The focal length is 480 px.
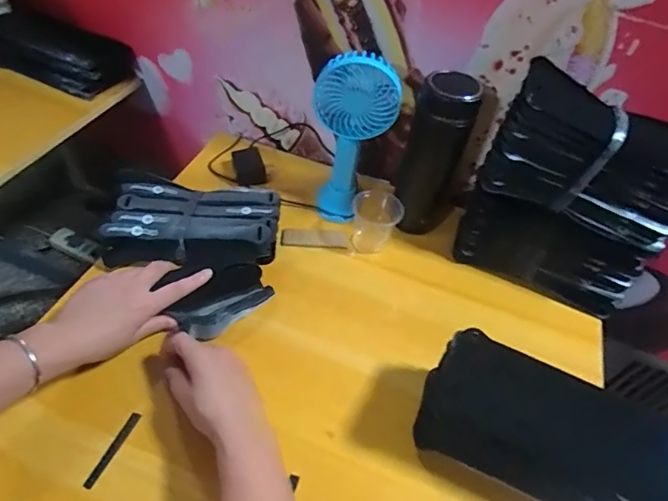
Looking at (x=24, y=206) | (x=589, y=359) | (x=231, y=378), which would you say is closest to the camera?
(x=231, y=378)

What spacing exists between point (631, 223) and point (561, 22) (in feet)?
0.791

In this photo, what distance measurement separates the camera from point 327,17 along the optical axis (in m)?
0.629

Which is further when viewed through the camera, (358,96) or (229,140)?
(229,140)

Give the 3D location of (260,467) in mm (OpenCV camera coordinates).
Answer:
(-57, 166, 367)

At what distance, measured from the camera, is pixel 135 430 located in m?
0.465

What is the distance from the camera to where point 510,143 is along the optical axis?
0.542m

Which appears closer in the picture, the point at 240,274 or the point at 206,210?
the point at 240,274

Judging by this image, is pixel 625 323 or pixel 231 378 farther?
pixel 625 323

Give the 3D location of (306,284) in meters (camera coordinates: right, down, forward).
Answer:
(-0.037, 0.044, 0.609)

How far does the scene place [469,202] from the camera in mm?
624

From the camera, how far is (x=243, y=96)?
2.537 feet

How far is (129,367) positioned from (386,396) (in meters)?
0.276

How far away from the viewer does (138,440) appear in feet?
1.511

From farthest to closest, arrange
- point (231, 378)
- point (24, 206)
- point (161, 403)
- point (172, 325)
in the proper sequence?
point (24, 206)
point (172, 325)
point (161, 403)
point (231, 378)

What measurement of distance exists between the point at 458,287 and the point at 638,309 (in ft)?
1.038

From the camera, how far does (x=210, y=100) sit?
0.808 metres

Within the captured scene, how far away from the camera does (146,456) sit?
0.453 meters

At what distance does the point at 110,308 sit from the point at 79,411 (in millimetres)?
106

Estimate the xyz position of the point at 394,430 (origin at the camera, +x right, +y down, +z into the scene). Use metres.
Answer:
(0.059, 0.180, 0.486)

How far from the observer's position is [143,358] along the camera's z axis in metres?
0.516

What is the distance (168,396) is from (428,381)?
0.271 meters

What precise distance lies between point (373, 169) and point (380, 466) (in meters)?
0.440
